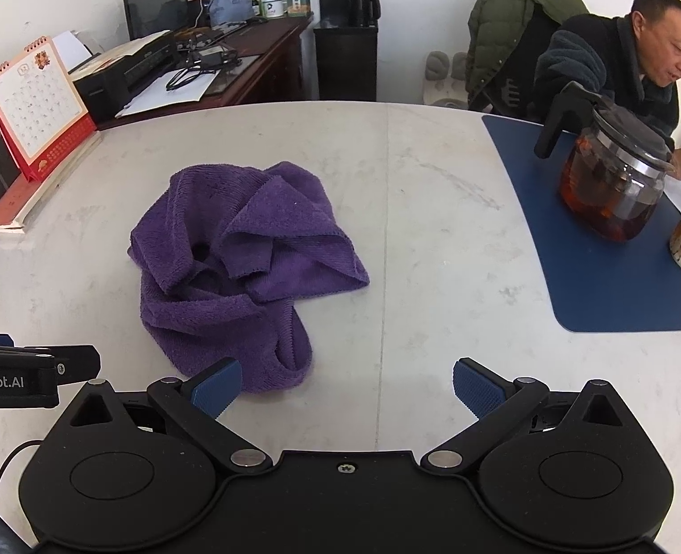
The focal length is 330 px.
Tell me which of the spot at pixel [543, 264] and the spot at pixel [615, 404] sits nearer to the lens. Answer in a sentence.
The spot at pixel [615, 404] is closest.
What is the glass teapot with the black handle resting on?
The teapot is resting on a blue mat.
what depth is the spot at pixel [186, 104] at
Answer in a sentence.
The depth is 24.1 inches.
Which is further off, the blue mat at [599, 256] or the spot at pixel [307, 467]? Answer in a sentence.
The blue mat at [599, 256] sits farther back.
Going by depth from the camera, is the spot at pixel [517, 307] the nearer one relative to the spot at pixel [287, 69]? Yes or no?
yes
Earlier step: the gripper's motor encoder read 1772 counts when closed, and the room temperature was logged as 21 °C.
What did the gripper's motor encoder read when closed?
1772 counts
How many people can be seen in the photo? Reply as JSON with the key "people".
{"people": 1}
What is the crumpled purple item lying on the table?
It is a cloth towel.
